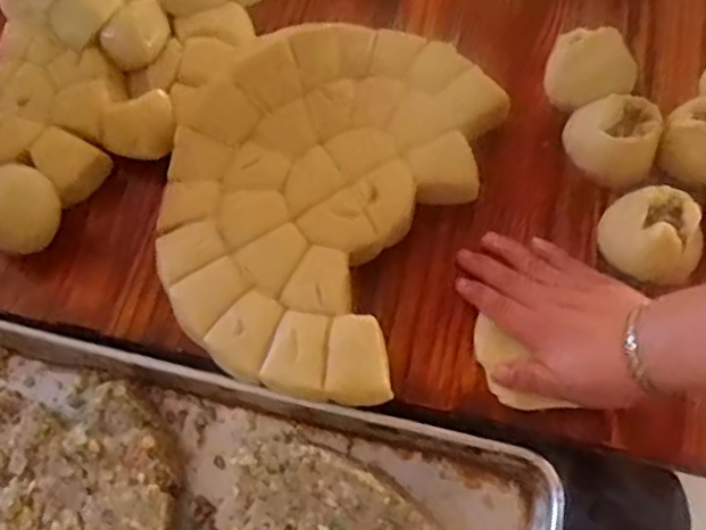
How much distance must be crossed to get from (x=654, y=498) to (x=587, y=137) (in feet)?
0.973

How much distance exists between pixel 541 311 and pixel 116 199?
39.6 centimetres

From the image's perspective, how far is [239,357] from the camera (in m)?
0.528

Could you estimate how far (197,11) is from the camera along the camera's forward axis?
69.7 centimetres

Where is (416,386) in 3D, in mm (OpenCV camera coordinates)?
(49, 94, 554)

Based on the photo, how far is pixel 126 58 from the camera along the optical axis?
666mm

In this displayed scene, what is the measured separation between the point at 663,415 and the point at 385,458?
21.5 centimetres

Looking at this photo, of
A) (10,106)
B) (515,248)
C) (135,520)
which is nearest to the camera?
(135,520)

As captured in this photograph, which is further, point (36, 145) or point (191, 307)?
point (36, 145)

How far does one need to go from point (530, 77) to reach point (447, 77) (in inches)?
3.37

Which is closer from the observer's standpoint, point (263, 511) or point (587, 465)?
point (263, 511)

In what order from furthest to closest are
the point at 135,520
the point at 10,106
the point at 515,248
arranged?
the point at 10,106, the point at 515,248, the point at 135,520

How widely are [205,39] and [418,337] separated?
34.8 cm

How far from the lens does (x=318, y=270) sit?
0.558 meters

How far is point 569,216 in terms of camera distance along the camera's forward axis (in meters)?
0.615

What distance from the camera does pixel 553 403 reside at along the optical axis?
1.732 ft

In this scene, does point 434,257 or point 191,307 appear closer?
point 191,307

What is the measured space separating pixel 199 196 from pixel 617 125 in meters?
0.347

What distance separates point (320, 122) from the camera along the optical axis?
0.607m

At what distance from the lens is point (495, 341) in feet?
1.810

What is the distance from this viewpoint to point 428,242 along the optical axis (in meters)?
0.612

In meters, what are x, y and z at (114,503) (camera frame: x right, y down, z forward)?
(-0.175, 0.174, 0.522)

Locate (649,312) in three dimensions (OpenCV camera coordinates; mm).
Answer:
(207, 33, 497)
